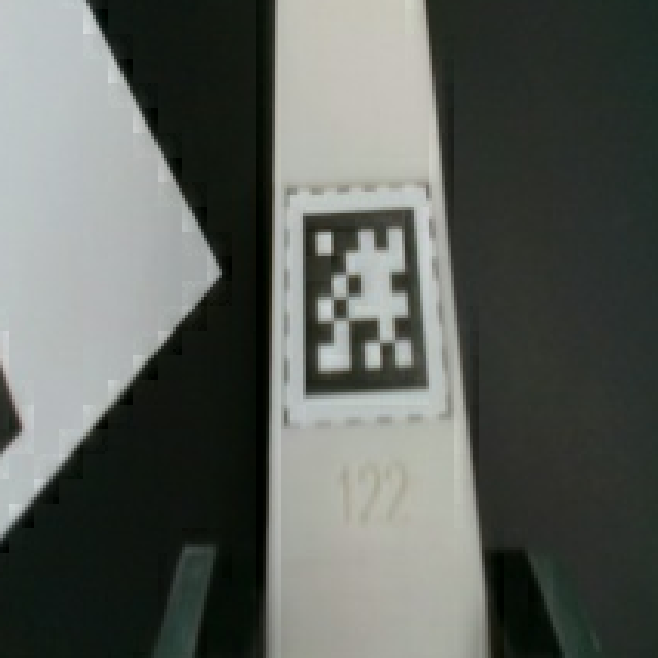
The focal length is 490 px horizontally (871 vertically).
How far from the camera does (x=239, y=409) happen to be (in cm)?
11.7

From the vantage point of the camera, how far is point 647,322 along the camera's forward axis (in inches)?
4.69

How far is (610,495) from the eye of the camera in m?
0.108

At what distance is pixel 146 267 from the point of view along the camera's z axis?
0.423 ft

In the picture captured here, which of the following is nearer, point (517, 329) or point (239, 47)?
point (517, 329)

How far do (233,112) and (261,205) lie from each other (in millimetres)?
20

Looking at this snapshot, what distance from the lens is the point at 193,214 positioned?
0.133 m

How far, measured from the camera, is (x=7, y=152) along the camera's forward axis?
141mm

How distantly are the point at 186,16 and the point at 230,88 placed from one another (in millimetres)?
23

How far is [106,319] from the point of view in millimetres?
125

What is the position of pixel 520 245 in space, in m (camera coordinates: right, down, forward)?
(0.050, -0.012, 0.126)

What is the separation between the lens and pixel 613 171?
0.431 ft

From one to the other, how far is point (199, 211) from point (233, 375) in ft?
0.101

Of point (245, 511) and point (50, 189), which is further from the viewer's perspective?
point (50, 189)

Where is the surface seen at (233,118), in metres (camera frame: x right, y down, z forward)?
(-0.028, -0.034, 0.141)

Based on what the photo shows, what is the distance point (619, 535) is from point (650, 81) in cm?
7.9

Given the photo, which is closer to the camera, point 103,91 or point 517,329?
point 517,329

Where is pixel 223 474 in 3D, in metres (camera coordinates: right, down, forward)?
(-0.024, 0.019, 0.113)

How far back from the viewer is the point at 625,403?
11.4 cm

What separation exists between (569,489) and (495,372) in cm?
2.1

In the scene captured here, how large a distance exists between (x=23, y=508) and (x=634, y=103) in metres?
0.169
